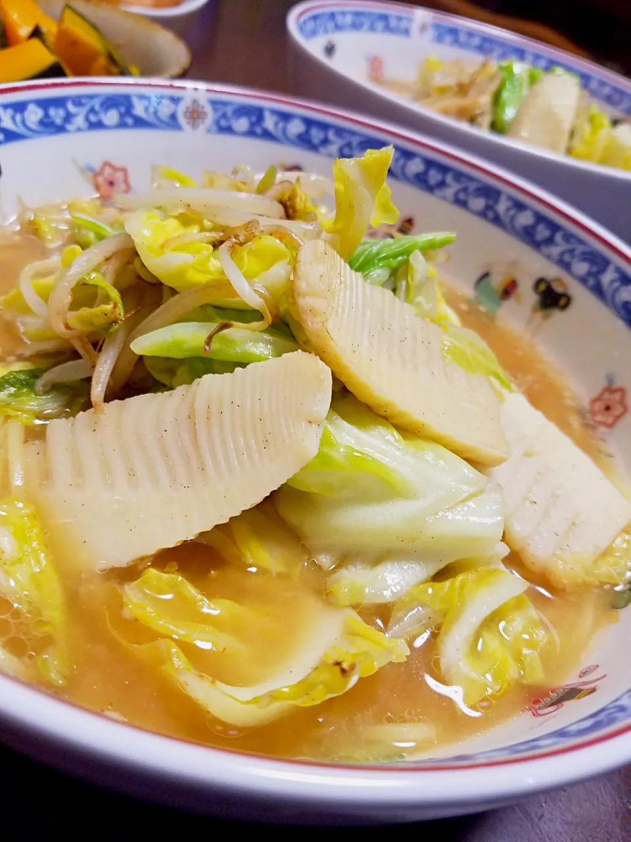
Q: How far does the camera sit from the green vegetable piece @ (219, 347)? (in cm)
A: Around 29.0 cm
